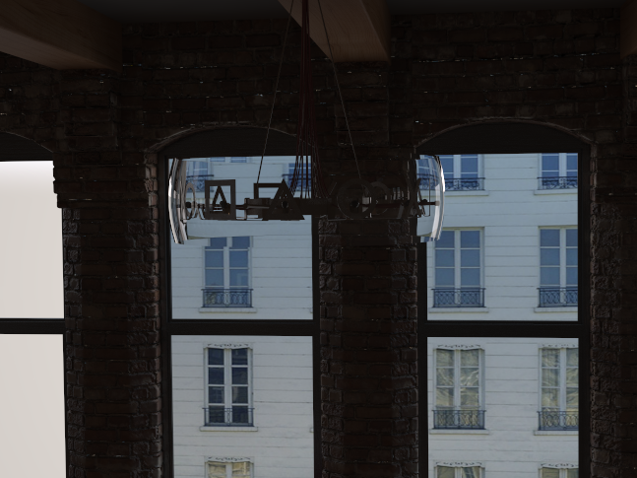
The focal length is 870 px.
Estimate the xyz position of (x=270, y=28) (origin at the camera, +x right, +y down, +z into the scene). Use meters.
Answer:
(-0.26, -1.13, 4.66)

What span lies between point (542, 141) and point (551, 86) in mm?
335

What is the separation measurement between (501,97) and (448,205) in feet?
2.21

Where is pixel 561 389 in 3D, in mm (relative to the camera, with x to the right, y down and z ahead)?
(1332, 825, 4732)

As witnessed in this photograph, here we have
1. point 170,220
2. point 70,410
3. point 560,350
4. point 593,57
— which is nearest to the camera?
point 170,220

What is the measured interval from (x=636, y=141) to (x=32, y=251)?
342 cm

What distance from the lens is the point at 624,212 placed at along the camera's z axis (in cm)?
447

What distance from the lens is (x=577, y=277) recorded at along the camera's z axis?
15.5 feet

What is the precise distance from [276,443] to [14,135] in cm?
232

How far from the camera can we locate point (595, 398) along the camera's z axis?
4609 millimetres

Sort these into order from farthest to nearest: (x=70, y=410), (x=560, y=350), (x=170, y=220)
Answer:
(x=70, y=410) → (x=560, y=350) → (x=170, y=220)

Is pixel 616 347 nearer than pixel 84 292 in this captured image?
Yes

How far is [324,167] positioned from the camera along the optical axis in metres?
2.18

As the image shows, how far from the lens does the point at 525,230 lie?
15.6 ft

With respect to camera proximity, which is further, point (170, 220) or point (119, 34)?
point (119, 34)

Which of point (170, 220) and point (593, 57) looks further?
point (593, 57)

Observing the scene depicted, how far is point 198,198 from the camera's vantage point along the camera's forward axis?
2.29 meters

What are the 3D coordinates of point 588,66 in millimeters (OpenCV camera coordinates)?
(1387, -886, 4418)

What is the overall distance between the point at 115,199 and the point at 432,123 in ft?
5.90

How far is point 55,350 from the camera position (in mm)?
5158

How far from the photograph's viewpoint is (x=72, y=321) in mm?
4997

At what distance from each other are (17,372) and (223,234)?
11.2ft

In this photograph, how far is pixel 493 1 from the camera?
4.24m
